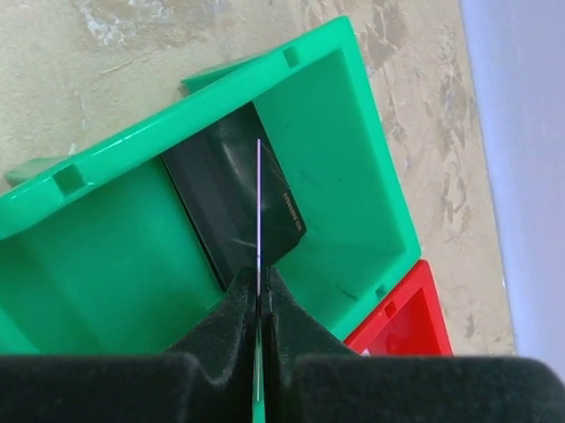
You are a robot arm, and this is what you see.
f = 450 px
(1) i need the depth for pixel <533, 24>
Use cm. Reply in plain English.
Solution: Roughly 36.2 cm from the viewpoint.
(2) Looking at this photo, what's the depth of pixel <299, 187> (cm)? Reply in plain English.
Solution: Roughly 25.1 cm.
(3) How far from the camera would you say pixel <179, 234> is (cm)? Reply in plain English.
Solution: 22.4 cm or so.
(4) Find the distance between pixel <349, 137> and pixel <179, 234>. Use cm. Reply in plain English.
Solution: I get 9.5 cm.
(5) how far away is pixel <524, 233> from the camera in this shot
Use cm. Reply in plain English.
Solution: That's 44.5 cm.
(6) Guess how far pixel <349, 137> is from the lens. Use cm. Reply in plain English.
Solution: Its depth is about 20.2 cm.
